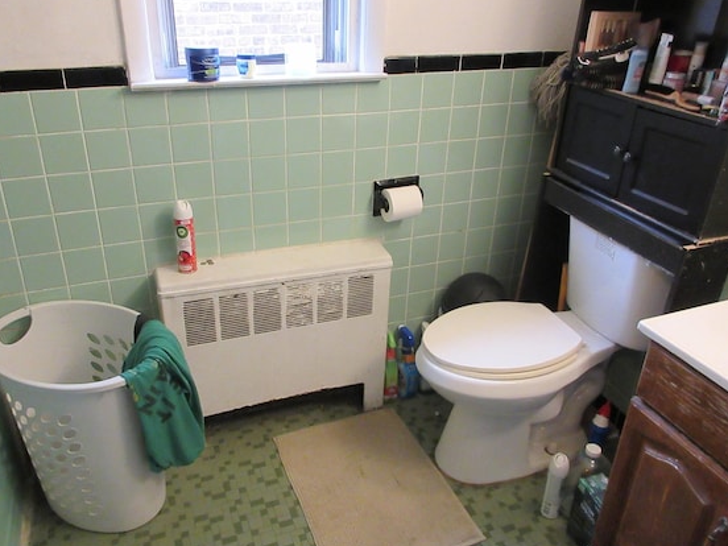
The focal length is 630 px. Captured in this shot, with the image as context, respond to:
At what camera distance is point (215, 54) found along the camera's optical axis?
1642 mm

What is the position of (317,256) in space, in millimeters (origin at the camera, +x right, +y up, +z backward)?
(-147, 52, -1957)

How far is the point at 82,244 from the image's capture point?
1.74m

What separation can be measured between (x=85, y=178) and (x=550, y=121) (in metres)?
1.45

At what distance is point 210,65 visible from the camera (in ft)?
5.37

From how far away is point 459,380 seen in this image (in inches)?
67.8

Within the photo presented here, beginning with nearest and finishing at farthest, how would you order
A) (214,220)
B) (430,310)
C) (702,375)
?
(702,375)
(214,220)
(430,310)

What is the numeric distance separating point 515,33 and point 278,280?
1045 millimetres

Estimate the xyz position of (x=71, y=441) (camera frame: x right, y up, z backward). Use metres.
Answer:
(-0.73, -0.42, -1.54)

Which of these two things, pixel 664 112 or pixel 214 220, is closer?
pixel 664 112

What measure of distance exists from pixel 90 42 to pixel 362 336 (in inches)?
45.6

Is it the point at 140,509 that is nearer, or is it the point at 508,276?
the point at 140,509

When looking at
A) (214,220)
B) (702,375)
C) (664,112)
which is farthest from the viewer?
(214,220)

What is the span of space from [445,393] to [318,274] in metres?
0.51

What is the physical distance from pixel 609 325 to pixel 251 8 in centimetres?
137

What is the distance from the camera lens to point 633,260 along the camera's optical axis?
1706 mm

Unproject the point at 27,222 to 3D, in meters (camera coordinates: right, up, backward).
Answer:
(-0.90, 0.14, -1.65)

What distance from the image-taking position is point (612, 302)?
71.4 inches

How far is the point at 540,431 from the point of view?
2003mm

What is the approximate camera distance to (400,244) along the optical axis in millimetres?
2125

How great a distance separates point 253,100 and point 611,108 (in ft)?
3.23

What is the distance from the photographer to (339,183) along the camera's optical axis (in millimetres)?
1948

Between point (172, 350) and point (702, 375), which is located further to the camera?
point (172, 350)
